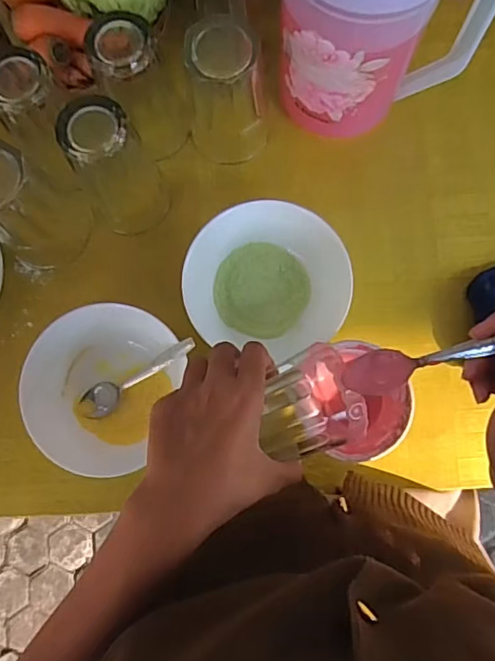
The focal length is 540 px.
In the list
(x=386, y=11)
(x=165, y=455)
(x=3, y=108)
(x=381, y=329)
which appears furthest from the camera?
(x=381, y=329)

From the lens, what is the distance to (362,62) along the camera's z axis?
0.418 meters

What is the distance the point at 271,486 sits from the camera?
1.110ft

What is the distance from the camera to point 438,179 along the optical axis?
53.8cm

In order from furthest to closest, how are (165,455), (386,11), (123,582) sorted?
(386,11) → (165,455) → (123,582)

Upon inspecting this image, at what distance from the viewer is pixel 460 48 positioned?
437 mm

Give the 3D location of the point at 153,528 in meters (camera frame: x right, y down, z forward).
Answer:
(-0.053, 0.111, 0.303)

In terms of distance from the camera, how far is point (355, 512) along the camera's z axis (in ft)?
1.285

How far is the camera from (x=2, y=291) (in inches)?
20.04

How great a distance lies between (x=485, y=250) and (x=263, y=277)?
219mm

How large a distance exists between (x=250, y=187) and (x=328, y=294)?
0.474 ft

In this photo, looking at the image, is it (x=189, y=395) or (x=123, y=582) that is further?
(x=189, y=395)

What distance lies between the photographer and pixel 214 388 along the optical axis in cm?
34.0

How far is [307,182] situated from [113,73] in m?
0.202

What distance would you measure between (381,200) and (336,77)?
0.446ft

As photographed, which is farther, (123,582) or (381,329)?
(381,329)

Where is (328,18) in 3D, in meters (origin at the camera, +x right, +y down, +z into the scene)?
(0.058, -0.222, 0.389)

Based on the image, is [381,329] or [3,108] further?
[381,329]

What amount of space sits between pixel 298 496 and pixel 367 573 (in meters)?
0.115

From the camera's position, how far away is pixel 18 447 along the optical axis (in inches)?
19.88

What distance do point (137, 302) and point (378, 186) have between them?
0.268 metres

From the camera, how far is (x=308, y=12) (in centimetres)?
39.2

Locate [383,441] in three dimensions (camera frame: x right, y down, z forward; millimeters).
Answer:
(113, 92, 445)
